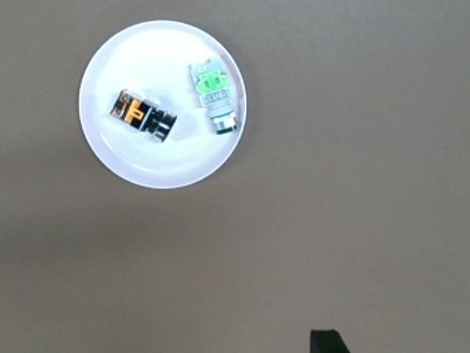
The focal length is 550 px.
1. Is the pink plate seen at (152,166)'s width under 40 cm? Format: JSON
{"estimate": true}
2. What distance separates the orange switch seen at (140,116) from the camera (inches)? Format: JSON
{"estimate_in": 23.0}
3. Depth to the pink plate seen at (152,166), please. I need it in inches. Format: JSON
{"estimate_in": 24.7}
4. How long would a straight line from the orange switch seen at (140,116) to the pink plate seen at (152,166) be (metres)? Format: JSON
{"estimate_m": 0.070}
